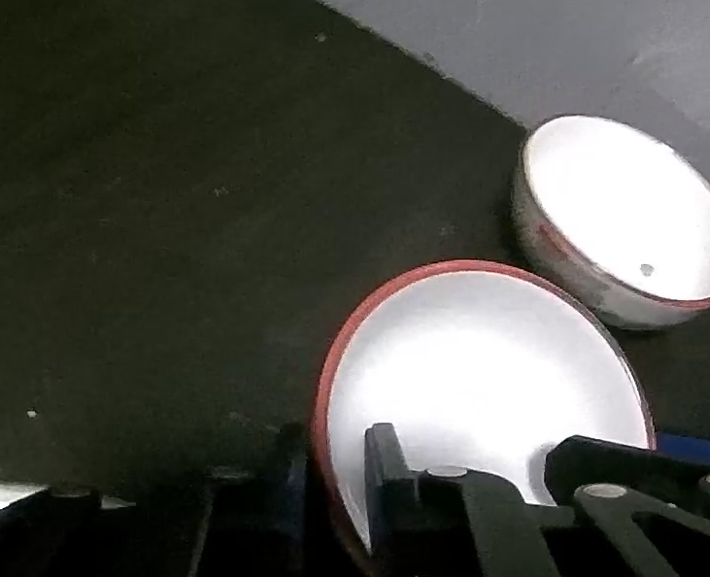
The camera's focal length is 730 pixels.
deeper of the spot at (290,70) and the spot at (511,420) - The spot at (290,70)
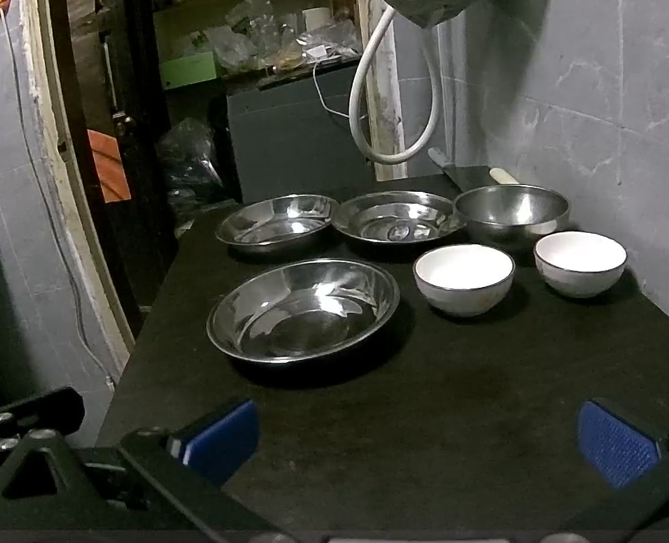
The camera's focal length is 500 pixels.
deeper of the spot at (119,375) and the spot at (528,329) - The spot at (119,375)
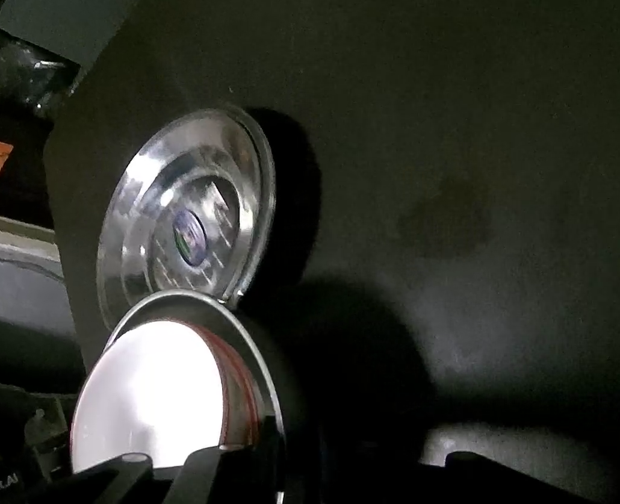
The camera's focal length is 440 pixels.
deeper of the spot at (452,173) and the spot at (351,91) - The spot at (351,91)
